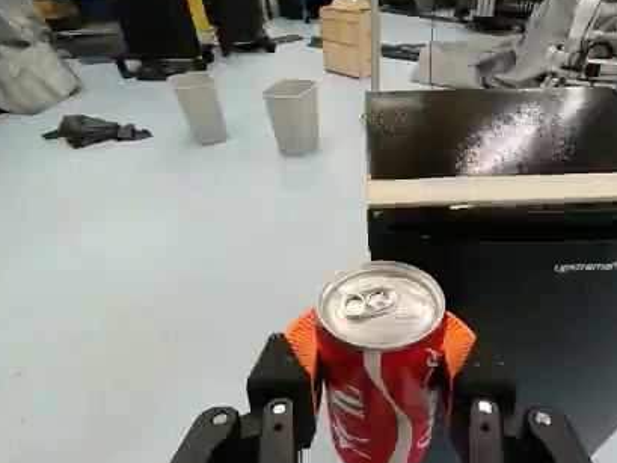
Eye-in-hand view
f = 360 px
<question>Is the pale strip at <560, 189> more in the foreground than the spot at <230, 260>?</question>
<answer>Yes</answer>
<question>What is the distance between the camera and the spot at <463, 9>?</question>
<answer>5.87 m</answer>
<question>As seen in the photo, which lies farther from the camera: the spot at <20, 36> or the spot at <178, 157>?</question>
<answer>The spot at <20, 36></answer>
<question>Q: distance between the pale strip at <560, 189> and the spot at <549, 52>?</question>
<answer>2.40 m</answer>
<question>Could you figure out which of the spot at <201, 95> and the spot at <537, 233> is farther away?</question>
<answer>The spot at <201, 95></answer>
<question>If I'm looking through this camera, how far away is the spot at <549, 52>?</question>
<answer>2.10 m</answer>
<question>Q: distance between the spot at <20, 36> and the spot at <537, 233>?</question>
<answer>4.41 m</answer>
